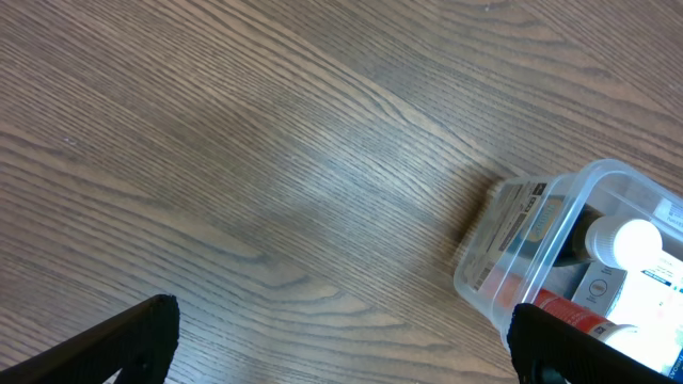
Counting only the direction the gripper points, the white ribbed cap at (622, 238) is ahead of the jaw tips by 3.4 inches.
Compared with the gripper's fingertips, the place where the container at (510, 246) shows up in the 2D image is higher.
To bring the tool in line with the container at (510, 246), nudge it right.
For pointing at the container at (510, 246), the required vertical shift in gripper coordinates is down.
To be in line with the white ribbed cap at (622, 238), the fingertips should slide 6.0 inches to the right.
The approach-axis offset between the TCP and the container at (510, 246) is 4.8 inches.
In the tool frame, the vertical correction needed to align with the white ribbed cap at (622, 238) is 1.3 inches down.
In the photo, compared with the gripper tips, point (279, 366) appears lower.
